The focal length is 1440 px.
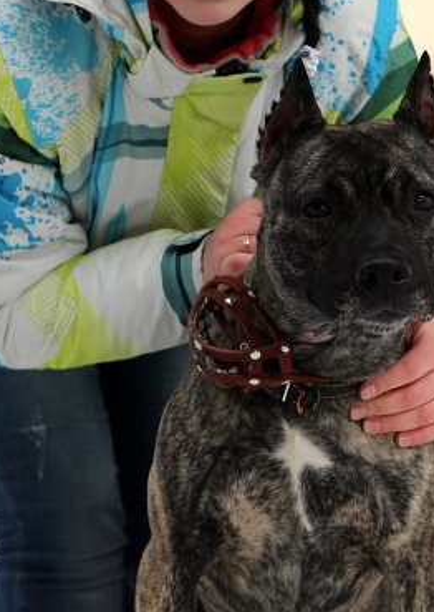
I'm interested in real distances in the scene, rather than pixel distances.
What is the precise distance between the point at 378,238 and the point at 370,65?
1.96 ft

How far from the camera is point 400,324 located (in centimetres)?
206

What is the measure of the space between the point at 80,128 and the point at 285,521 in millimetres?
733

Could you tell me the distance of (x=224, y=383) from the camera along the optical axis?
2156mm

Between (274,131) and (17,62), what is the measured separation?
452mm

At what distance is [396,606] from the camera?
7.38ft

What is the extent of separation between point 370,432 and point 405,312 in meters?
0.25

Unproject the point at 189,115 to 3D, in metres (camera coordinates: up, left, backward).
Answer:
(0.32, 0.05, -2.45)

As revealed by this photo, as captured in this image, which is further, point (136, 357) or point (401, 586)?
point (136, 357)

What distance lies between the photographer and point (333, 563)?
226 centimetres

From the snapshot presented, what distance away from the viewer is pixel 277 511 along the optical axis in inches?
86.7

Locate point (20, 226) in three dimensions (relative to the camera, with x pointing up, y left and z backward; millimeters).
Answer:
(132, 326, -2417)

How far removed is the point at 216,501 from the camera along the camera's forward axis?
2.20 meters

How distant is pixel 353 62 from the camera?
252cm

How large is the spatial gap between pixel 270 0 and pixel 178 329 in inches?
22.5

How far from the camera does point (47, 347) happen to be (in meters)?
2.44

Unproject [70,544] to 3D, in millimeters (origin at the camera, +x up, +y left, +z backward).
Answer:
(-435, 267, -2650)

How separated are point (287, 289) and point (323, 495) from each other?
0.32 m

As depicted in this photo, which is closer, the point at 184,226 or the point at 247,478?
the point at 247,478

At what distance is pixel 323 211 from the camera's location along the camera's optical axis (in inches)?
83.8
